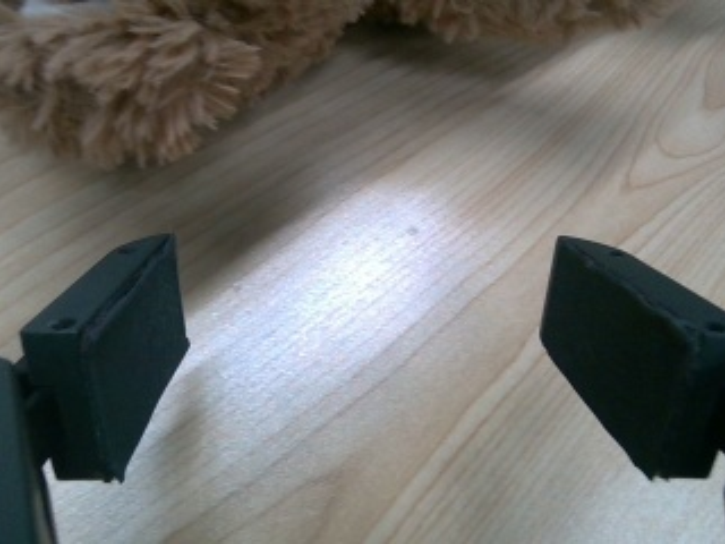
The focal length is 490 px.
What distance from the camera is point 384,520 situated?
0.111 meters

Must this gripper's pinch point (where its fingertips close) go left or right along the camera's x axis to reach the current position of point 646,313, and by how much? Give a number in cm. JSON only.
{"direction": "right", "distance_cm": 4.5}

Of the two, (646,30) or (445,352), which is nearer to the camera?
(445,352)

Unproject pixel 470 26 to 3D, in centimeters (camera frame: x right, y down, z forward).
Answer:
(3.5, -8.1, 16.3)

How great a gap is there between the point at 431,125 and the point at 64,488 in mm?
154

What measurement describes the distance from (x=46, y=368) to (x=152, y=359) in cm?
2.3

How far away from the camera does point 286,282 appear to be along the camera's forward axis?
0.136 metres

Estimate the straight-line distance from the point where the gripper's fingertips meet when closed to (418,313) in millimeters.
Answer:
39

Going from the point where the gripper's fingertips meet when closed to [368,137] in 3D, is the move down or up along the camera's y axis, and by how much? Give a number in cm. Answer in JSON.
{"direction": "up", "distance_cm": 4.2}

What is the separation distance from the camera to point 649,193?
0.590 ft

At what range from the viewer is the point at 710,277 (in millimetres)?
165

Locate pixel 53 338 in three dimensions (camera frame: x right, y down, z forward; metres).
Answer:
(-0.042, 0.009, 0.064)

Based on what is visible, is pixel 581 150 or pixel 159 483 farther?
pixel 581 150

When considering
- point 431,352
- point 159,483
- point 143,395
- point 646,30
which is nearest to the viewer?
point 143,395

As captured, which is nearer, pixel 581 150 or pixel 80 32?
pixel 80 32

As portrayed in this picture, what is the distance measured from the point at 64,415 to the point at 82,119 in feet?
0.195

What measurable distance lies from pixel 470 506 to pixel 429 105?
0.135 meters

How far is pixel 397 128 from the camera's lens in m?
0.175

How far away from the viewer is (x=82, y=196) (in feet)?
0.454

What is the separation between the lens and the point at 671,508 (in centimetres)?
12.4

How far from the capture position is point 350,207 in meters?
0.153

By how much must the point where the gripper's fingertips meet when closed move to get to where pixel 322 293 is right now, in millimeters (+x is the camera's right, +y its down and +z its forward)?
(-9, 11, 29)

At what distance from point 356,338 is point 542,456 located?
0.055 m

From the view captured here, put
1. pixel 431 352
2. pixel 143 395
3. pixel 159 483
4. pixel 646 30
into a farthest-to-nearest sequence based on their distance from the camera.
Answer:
1. pixel 646 30
2. pixel 431 352
3. pixel 159 483
4. pixel 143 395

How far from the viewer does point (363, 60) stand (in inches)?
7.52

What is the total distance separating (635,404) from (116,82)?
0.107 meters

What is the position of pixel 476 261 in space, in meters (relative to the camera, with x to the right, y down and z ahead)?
(0.034, -0.003, 0.152)
